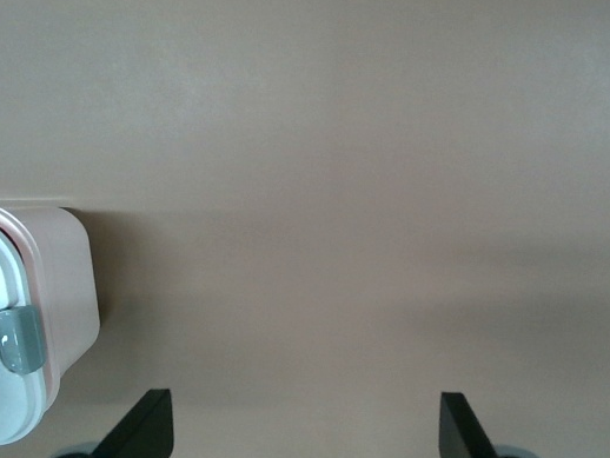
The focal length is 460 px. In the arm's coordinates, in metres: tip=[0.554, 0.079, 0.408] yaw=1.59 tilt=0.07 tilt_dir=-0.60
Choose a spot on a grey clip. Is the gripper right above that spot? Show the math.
Grey clip: pixel (19, 340)
Going straight down, the gripper lands at: (342, 229)
Gap right in the picture ≈ -0.310 m
Gap up in the picture ≈ -0.082 m
Picture right, in the arm's axes = (cos(yaw), sin(yaw)) = (cos(1.59), sin(1.59)) = (-0.019, 1.000)
Picture up, in the arm's axes = (-sin(yaw), cos(yaw)) = (-1.000, -0.019)
Move = gap right · picture right + gap up · picture up = -0.310 · (-0.019, 1.000) + (-0.082) · (-1.000, -0.019) = (0.088, -0.308) m
Target = tip + move = (0.554, 0.079) + (0.088, -0.308) = (0.642, -0.229) m
Distance to move = √(0.088² + (-0.308)²) = 0.320 m
Lined up (within 0.02 m)? 0.320 ≥ 0.02, so no
